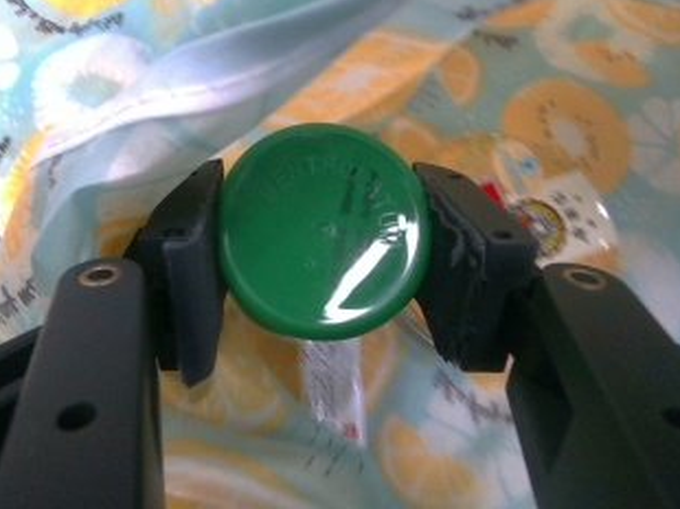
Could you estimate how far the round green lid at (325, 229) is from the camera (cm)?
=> about 8 cm
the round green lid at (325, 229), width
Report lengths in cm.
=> about 4 cm
